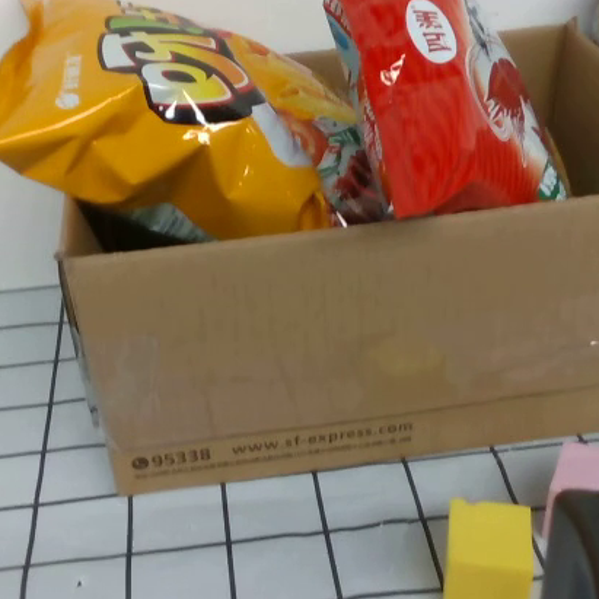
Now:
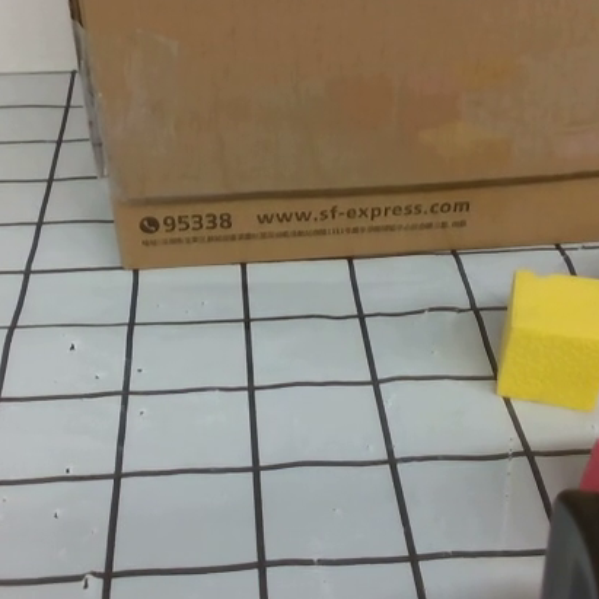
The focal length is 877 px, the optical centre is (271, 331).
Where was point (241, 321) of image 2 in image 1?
[223, 544]
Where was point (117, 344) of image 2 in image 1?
[118, 577]
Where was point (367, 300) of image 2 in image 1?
[331, 515]
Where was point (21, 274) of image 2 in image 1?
[30, 508]
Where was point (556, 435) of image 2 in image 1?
out of view
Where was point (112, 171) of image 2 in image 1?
[107, 428]
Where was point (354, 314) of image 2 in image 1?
[320, 530]
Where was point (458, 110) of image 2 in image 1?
[393, 362]
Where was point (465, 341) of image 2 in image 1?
[416, 553]
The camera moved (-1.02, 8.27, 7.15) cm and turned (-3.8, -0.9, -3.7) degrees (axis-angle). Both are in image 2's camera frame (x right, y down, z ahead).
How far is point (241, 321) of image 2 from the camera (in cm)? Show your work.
Same point in image 1: (223, 544)
Lens distortion: small
Corrected for the turn = (223, 544) rotated by (3.8, 0.9, 3.7) degrees = (226, 480)
Disparity in y = 480 - 321 = 159 px
Pixels from centre = 480 - 331 = 149 px
Depth = (focal length * move down - pixels from centre * move ahead) / disparity = (877 * 8.27 - 149 * 7.15) / 159 = (7252.79 - 1065.35) / 159 = 6187.44 / 159 = 38.9 cm
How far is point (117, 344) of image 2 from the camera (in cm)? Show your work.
Same point in image 1: (118, 577)
Lens distortion: small
Corrected for the turn = (118, 577) rotated by (3.8, 0.9, 3.7) degrees = (121, 505)
Disparity in y = 505 - 344 = 161 px
Pixels from centre = 505 - 331 = 174 px
Depth = (focal length * move down - pixels from centre * move ahead) / disparity = (877 * 8.27 - 174 * 7.15) / 161 = (7252.79 - 1244.1) / 161 = 6008.69 / 161 = 37.3 cm
